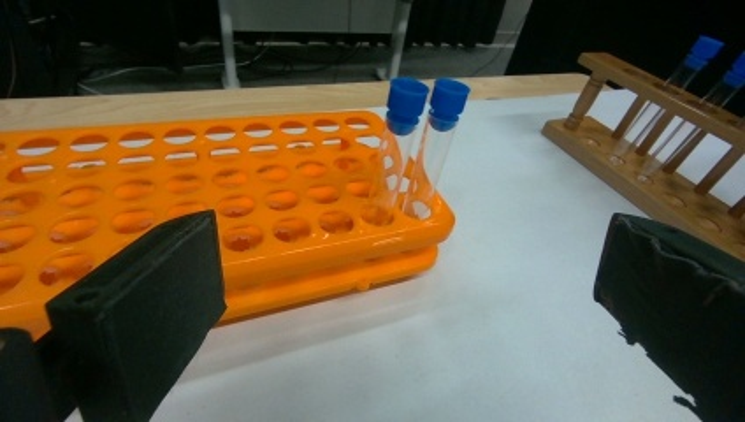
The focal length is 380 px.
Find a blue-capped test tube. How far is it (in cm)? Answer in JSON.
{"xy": [450, 92], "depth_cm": 16.3}
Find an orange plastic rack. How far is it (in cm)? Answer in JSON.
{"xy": [283, 171], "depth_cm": 21.7}
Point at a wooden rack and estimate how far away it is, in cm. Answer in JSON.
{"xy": [675, 201], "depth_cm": 31.7}
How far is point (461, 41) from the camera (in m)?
2.405
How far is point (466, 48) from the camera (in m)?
2.454
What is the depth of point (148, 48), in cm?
142.2
